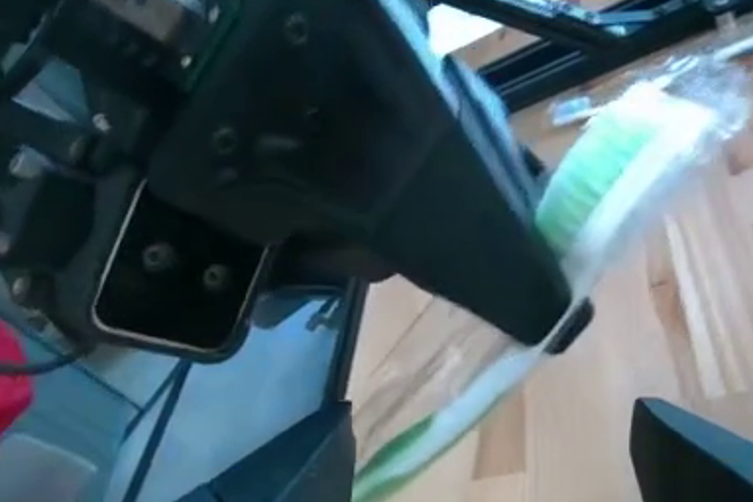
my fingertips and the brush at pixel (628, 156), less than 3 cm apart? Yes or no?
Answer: No
